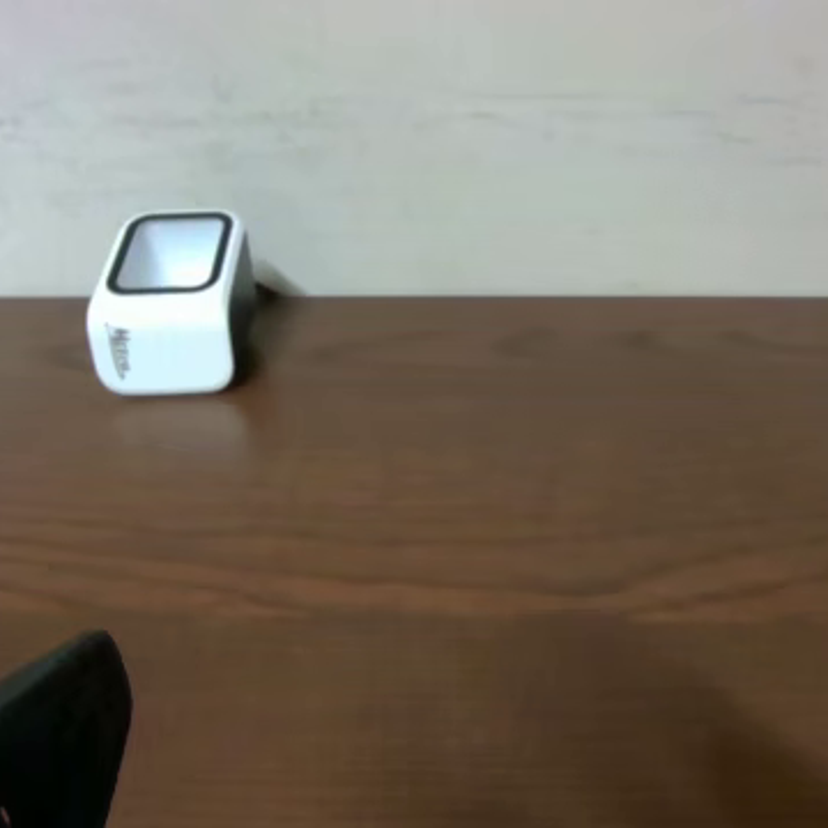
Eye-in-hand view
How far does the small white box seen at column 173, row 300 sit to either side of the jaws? About 19.0 cm left.
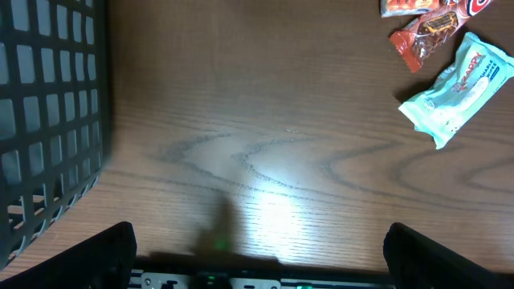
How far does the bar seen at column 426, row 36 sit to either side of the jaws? About 18.9 cm right.
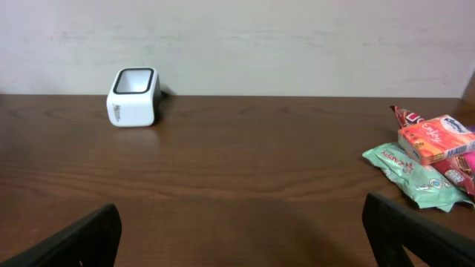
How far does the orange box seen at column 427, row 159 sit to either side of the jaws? About 25.1 cm right.
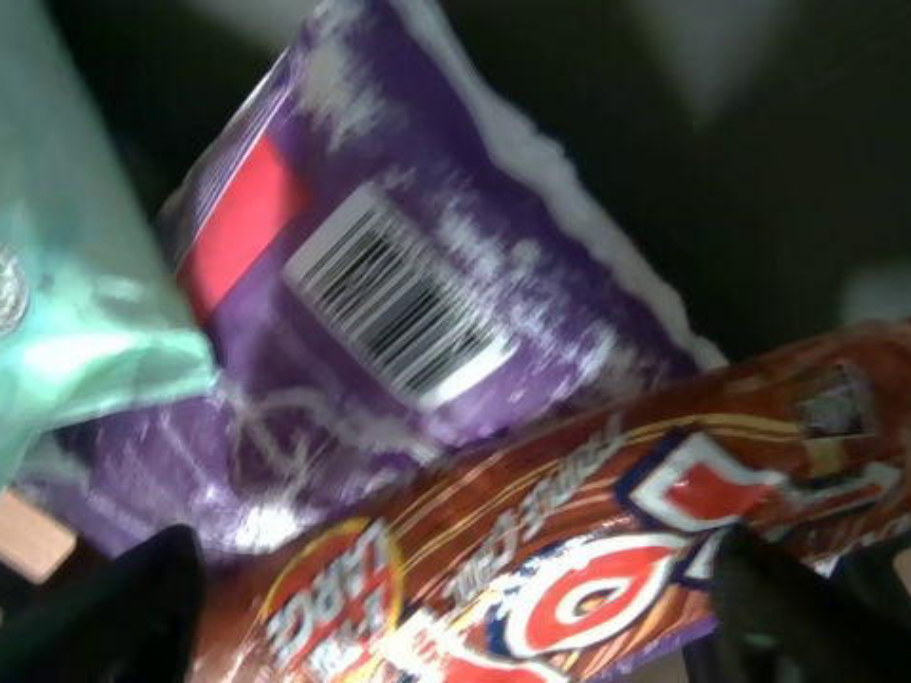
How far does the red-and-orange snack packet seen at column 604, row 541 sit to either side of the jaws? About 2.5 cm right.
